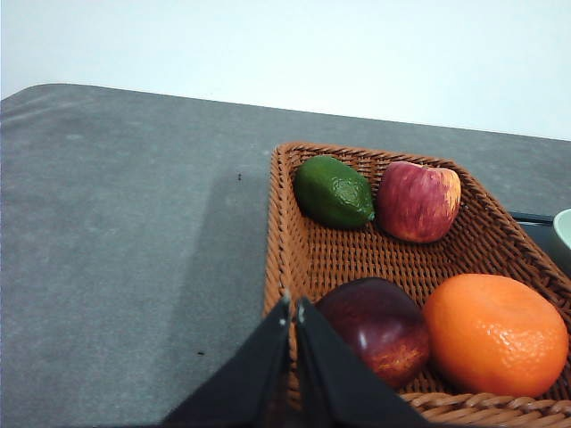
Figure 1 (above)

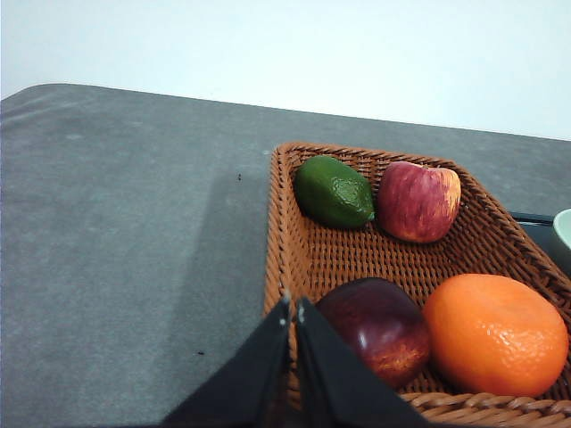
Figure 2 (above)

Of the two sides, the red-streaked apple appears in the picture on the right.
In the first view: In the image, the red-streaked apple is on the right.
